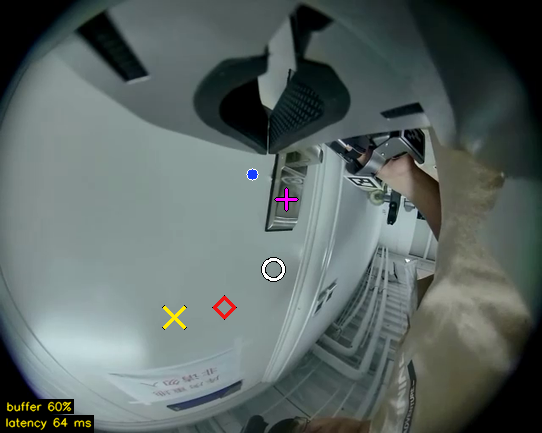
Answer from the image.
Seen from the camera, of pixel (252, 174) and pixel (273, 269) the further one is pixel (273, 269).
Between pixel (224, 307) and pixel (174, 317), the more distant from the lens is pixel (224, 307).
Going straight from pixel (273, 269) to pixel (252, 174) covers 0.18 metres.
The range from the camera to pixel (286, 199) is 0.21 metres.
